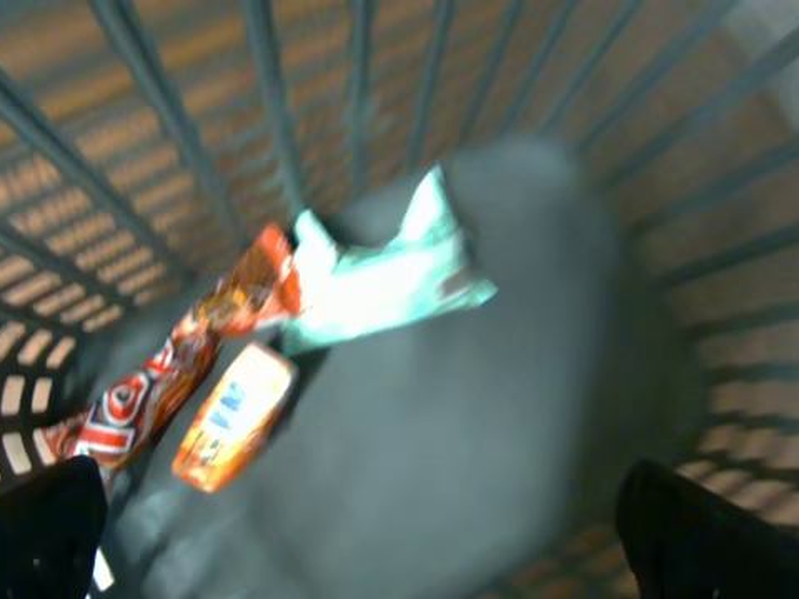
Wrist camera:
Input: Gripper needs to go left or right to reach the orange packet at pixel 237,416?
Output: Left, no doubt.
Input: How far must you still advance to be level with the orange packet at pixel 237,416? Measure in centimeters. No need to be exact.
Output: About 15cm.
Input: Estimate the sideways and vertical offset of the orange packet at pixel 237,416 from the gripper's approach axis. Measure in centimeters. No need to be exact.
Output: Shift 6cm to the left and 10cm down.
